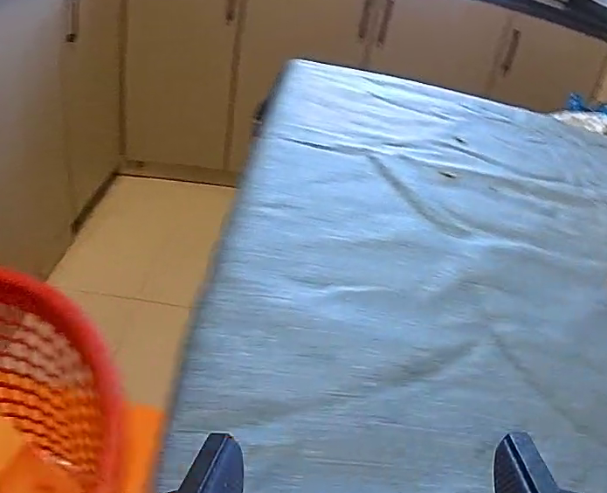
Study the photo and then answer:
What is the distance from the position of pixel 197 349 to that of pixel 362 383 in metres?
0.074

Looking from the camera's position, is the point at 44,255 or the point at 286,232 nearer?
the point at 286,232

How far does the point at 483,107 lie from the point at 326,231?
355mm

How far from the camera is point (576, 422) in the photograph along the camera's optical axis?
223 millimetres

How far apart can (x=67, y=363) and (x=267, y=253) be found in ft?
0.397

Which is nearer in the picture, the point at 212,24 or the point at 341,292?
the point at 341,292

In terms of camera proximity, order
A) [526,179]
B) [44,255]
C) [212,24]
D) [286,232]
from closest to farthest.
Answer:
[286,232] → [526,179] → [44,255] → [212,24]

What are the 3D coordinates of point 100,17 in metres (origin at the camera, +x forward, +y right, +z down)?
(1.272, -0.552, -0.617)

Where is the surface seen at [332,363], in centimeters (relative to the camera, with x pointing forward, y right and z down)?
(23.5, 1.2, 5.2)

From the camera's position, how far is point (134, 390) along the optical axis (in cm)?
106.8

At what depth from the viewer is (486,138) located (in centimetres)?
50.2

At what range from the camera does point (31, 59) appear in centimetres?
99.3

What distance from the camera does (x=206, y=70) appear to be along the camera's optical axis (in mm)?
1518

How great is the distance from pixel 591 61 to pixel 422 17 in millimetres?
523

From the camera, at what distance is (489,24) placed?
1.359 metres

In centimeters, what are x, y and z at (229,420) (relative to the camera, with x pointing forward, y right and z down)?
(20.2, -3.0, 6.7)

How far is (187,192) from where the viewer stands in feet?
5.566

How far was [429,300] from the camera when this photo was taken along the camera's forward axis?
0.927 feet

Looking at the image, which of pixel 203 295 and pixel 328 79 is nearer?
pixel 203 295

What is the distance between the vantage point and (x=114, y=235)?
1472 mm

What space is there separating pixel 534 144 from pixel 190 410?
18.06 inches

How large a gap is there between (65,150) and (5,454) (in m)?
1.168

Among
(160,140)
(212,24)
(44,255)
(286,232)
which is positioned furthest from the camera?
(160,140)
